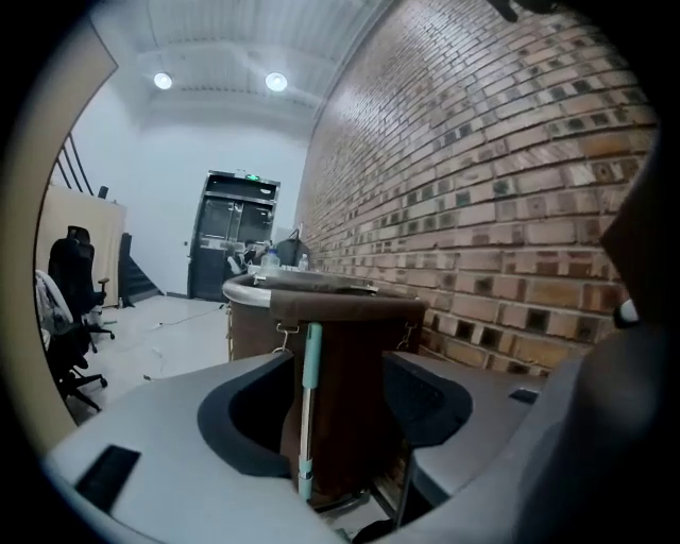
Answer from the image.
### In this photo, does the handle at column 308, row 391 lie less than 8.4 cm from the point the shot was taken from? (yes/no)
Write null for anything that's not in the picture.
No

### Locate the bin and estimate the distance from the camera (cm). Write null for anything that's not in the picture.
column 356, row 310, 23.1 cm

